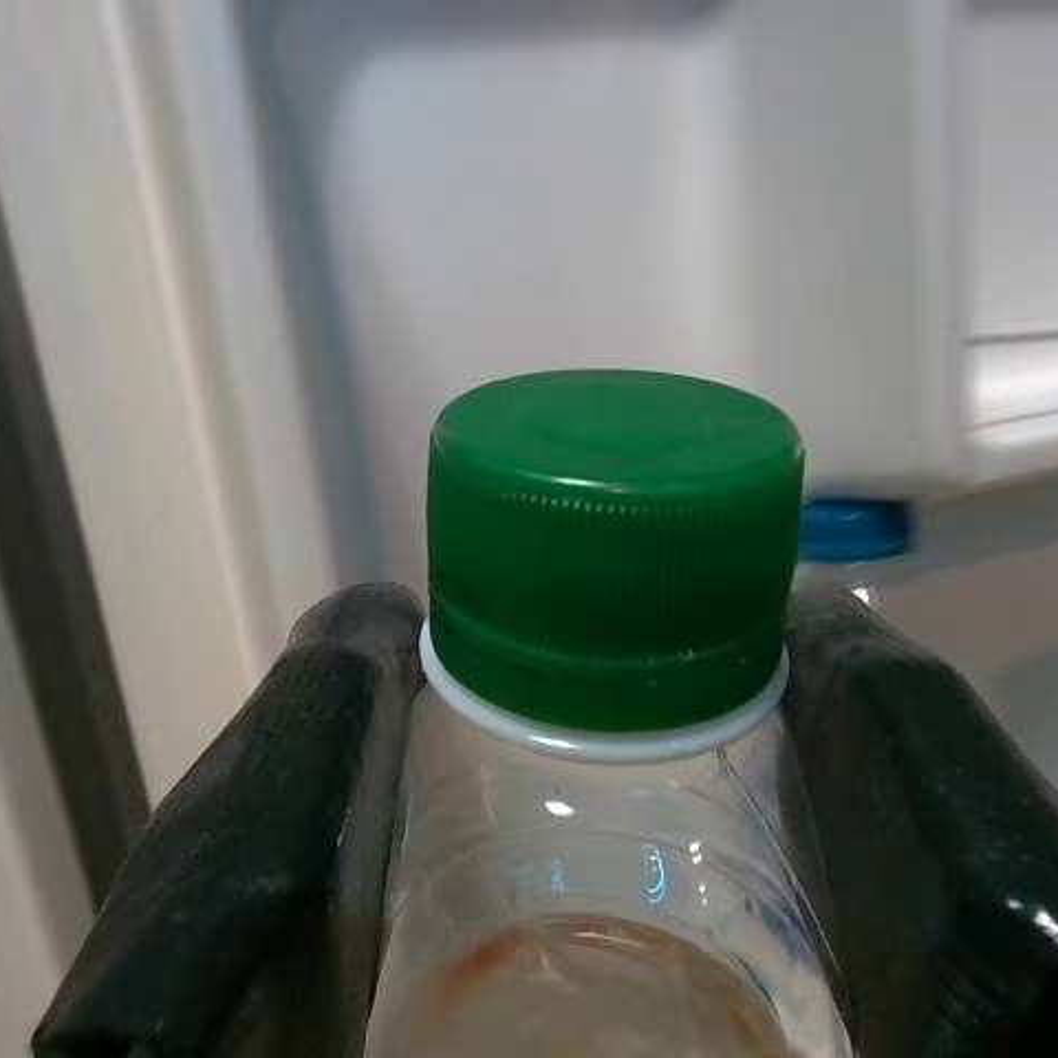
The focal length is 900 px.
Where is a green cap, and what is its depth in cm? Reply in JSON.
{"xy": [616, 508], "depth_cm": 6.1}
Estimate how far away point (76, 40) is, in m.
0.153
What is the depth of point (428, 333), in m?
0.203
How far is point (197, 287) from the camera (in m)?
0.171
